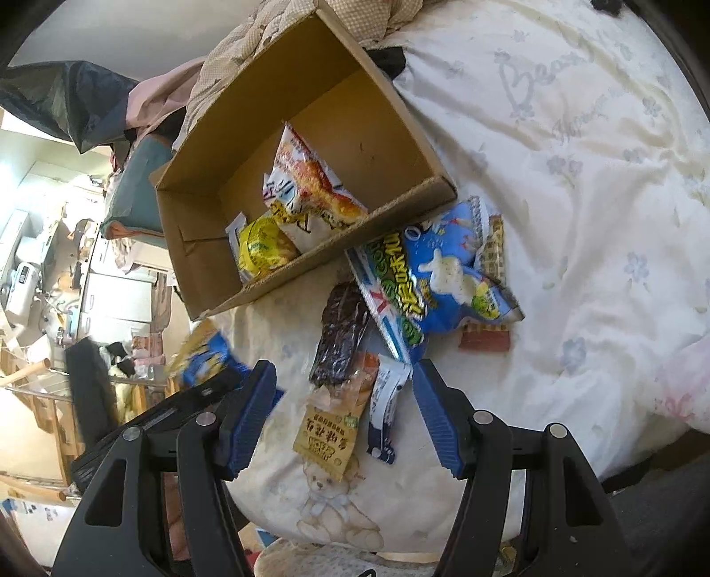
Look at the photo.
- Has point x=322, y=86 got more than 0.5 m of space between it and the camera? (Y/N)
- N
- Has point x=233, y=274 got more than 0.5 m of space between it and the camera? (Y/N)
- N
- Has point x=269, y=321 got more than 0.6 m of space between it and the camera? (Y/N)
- N
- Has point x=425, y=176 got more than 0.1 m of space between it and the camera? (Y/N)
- Y
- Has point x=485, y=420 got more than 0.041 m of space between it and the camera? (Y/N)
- Y
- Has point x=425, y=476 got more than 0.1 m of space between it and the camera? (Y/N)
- Y
